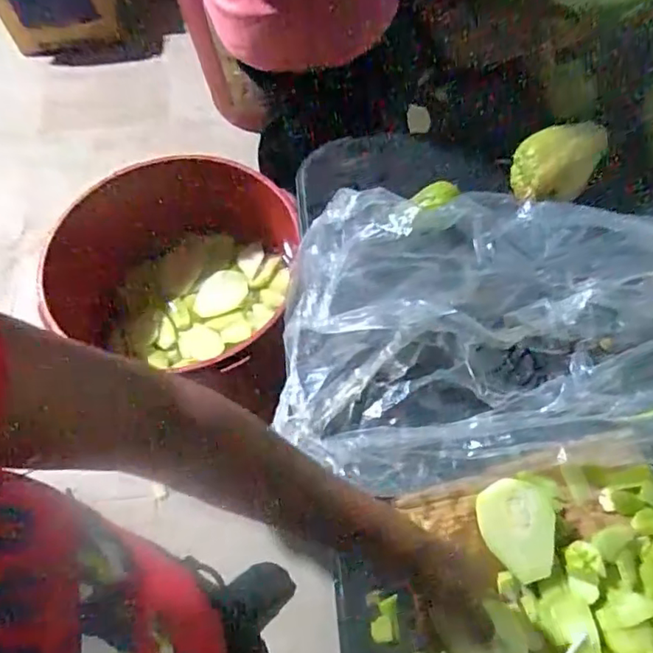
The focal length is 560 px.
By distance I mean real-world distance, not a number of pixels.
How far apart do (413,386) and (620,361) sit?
0.232 meters

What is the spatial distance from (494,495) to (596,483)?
12.3 centimetres

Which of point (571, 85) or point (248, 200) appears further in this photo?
point (248, 200)

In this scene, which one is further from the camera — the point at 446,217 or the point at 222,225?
the point at 222,225

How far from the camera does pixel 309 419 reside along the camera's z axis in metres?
0.626

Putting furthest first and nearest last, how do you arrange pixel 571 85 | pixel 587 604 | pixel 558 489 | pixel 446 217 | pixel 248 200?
pixel 248 200 > pixel 571 85 > pixel 446 217 > pixel 558 489 > pixel 587 604

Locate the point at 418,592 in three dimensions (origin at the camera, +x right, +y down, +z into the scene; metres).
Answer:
(0.082, 0.235, 0.472)

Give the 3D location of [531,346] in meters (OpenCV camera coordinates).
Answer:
(0.243, 0.025, 0.645)

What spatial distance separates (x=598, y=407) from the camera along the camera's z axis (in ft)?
1.923

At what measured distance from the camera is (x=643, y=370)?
0.591 metres

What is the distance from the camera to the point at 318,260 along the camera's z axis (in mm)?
690

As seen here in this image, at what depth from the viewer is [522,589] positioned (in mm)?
525

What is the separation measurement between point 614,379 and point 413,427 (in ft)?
0.754

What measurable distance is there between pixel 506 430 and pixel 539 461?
1.90 inches

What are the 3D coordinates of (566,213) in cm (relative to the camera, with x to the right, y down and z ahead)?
(28.3, -13.2, 65.1)

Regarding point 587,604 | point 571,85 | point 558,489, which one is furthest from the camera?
point 571,85

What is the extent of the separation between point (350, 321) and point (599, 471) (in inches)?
12.43

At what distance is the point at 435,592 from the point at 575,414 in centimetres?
25.6

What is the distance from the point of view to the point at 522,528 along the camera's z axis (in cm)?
53.0

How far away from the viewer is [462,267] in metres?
0.660

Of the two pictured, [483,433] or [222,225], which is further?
[222,225]

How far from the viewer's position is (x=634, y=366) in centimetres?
59.2

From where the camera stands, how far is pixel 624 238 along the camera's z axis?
645 mm
